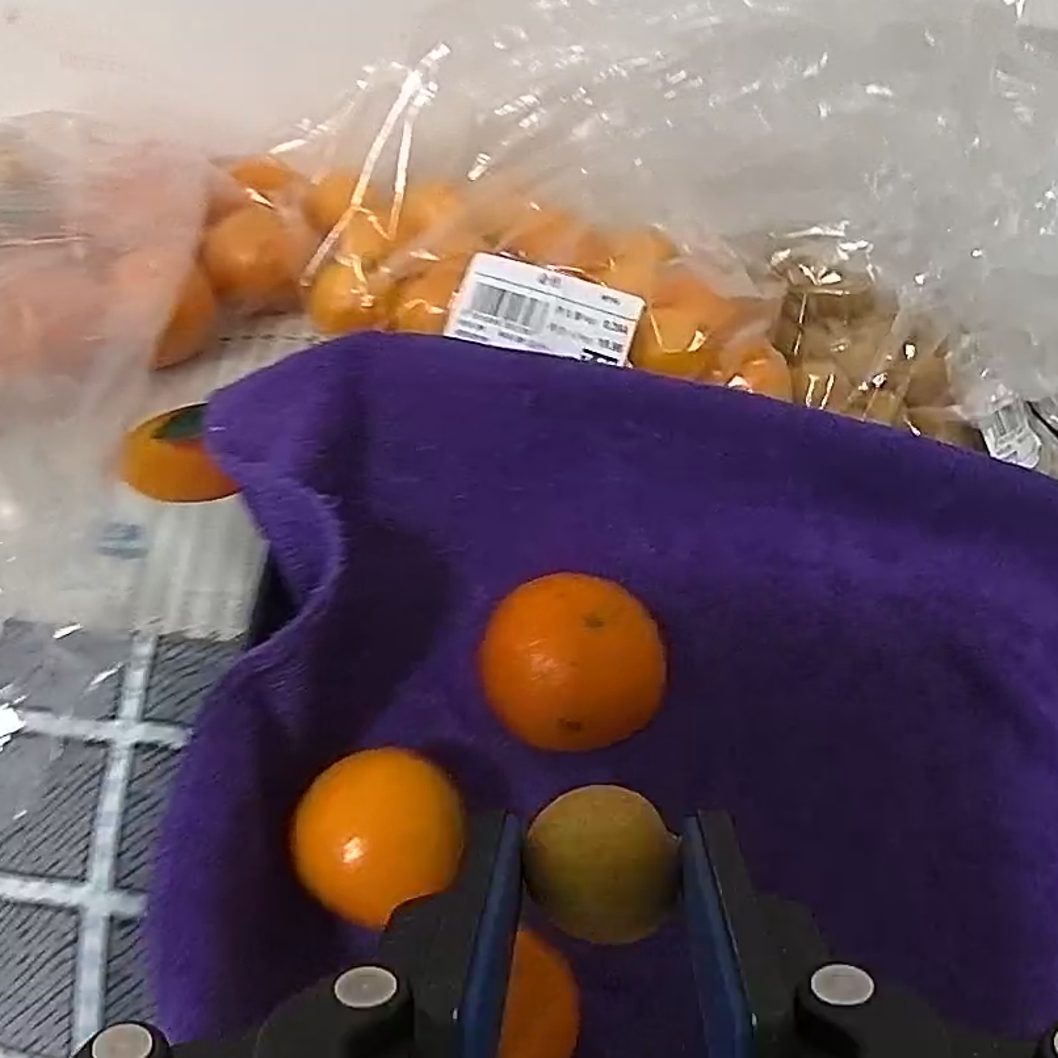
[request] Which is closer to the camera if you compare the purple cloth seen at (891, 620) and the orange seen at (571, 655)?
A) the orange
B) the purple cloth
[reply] A
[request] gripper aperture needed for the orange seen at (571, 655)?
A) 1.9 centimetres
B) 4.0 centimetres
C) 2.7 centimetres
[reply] B
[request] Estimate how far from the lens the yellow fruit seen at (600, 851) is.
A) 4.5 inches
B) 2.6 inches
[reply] A
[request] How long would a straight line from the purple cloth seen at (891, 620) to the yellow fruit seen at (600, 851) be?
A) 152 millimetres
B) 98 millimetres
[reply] A
